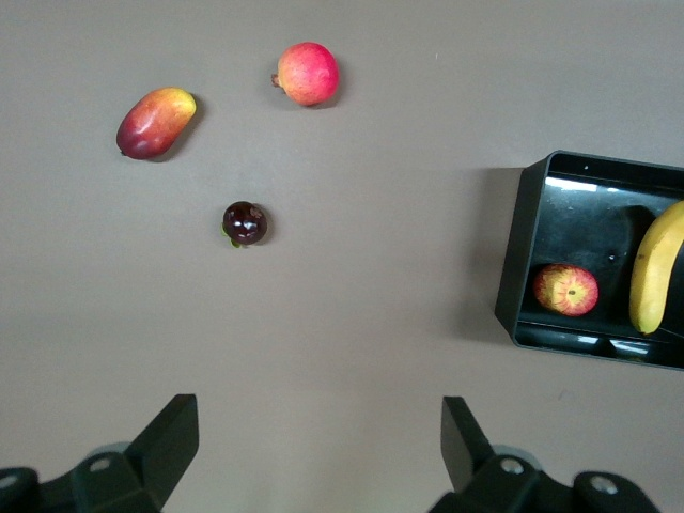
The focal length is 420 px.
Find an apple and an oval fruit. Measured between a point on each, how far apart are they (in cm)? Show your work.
Apple: at (566, 289), depth: about 53.5 cm
Oval fruit: at (148, 130), depth: about 54.5 cm
Offset across the image: about 58.8 cm
Depth offset = 54.5 - 53.5 = 1.0 cm
Total distance = sqrt(offset across the image^2 + depth offset^2) = sqrt(58.8^2 + 1.0^2) = 58.8 cm
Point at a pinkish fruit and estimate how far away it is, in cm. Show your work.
Location: (307, 75)
Edges: (283, 53), (334, 93)
Size in the image = sqrt((334 - 283)^2 + (93 - 53)^2) = 65 px
Actual size: about 7.9 cm
Distance = focal length * actual size / size in the image = 420 * 7.9 / 65 = 51.0 cm
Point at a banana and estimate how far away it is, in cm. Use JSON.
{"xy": [661, 243], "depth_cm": 54.4}
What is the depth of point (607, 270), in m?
0.59
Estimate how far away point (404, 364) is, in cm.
62.7
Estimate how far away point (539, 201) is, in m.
0.49
